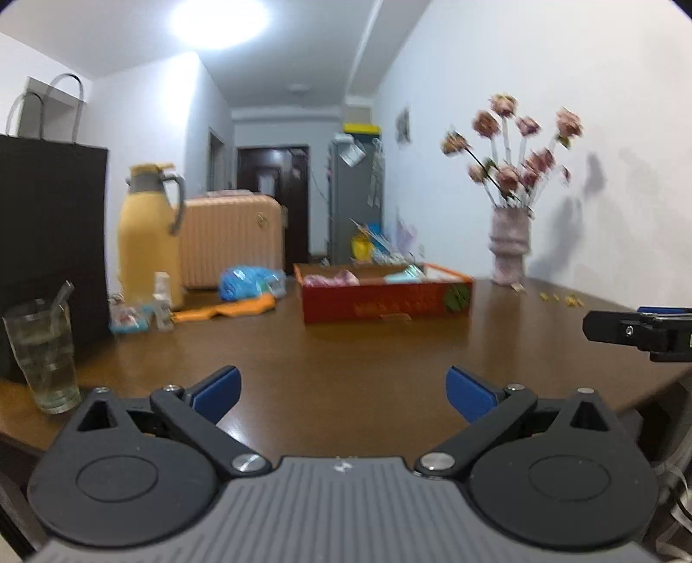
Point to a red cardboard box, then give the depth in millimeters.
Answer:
[384,298], 554 millimeters

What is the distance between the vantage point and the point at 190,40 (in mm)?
2082

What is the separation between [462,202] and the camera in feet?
5.276

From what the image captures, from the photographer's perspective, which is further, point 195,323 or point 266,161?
point 266,161

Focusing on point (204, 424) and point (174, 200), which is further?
point (174, 200)

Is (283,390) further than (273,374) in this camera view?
No

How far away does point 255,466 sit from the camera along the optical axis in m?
0.058

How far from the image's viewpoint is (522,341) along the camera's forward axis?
1.484ft

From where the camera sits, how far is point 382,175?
10.637 feet

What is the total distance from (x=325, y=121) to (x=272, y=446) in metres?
5.180

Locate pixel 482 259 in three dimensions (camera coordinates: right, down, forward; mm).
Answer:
(655, -146, 1447)

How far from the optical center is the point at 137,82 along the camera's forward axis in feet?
7.489

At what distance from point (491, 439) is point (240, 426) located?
0.250 metres

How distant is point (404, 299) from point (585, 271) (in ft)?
2.204

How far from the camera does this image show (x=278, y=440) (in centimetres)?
24.7

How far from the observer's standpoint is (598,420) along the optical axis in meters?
0.066

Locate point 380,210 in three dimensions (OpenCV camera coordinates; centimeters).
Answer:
(37.0, -83.4, 333.7)

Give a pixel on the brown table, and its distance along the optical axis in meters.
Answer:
(346, 354), 0.426 meters

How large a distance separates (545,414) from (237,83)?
433.6cm
